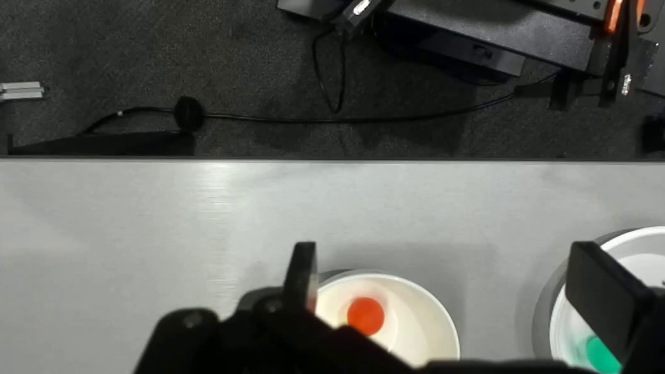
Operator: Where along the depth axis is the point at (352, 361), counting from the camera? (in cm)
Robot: Roughly 8.8cm from the viewpoint.
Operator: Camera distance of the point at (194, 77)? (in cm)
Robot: The point at (194, 77) sits about 123.3cm away.
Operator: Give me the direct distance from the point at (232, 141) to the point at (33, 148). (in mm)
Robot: Best guess: 496mm.
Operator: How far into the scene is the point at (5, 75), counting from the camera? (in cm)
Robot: Depth: 123.7cm.
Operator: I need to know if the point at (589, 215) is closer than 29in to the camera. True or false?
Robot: true
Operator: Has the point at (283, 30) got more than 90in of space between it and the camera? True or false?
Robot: false
